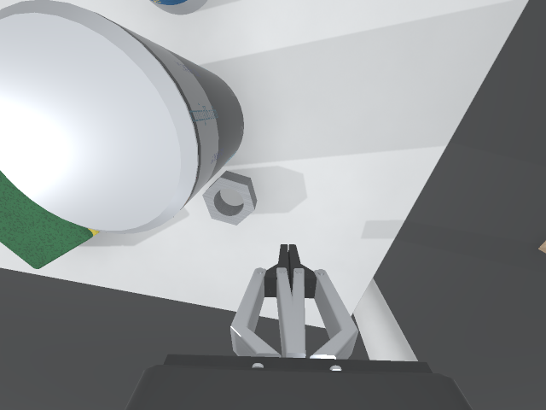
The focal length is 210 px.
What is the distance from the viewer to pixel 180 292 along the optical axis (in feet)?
0.812

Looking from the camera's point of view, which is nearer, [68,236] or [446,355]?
[68,236]

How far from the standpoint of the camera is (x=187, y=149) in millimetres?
70

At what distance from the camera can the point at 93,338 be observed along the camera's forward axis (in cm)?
151.7

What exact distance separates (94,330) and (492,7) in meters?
2.181

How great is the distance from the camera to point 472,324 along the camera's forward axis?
1.328 meters

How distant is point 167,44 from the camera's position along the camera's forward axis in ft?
0.485

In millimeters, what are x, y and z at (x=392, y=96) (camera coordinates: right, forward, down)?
(89, 157, -80)

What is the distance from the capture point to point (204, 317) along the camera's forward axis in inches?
54.49

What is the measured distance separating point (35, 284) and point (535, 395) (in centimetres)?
363.7

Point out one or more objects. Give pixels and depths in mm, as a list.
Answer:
- nut [224, 208]: 188 mm
- can [107, 119]: 65 mm

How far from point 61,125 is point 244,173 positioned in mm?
126

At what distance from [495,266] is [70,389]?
10.757 ft

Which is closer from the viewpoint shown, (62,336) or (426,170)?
(426,170)

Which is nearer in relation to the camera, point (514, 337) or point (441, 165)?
point (441, 165)

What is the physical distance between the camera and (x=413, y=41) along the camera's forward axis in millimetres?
143

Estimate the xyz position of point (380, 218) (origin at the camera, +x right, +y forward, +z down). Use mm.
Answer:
(101, 199, 12)

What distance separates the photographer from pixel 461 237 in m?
1.070
